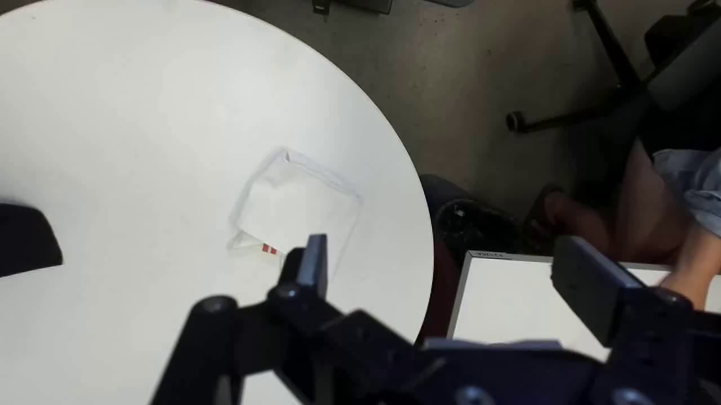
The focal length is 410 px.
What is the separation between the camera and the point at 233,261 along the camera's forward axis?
2.324 ft

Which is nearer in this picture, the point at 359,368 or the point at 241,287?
the point at 359,368

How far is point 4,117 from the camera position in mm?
601

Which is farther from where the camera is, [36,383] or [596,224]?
[596,224]

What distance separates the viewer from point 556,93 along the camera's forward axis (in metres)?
1.279

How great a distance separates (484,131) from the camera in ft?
4.234

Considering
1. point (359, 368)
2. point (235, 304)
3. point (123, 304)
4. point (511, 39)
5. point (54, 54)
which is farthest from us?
point (511, 39)

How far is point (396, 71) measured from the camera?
121.5cm

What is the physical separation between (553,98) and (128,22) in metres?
1.161

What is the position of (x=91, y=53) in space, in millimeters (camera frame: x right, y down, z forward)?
(-381, -212, 582)

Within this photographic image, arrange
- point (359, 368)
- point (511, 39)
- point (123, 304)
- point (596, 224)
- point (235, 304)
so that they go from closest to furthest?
point (359, 368) → point (235, 304) → point (123, 304) → point (596, 224) → point (511, 39)

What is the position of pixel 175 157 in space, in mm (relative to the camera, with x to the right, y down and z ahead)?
(-290, -72, 641)

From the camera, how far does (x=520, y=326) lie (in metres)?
0.728

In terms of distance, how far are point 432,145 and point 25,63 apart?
98.8 cm

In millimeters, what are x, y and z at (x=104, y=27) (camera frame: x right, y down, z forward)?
(-357, -245, 572)

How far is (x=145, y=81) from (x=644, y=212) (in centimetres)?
96.6

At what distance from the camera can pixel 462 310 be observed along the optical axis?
27.74 inches

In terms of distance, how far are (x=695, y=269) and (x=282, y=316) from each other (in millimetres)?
895

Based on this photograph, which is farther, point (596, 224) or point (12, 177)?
point (596, 224)

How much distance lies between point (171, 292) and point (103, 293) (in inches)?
4.40

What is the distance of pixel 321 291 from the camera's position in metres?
0.131

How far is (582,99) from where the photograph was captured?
1292 mm

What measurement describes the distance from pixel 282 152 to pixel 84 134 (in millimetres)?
292
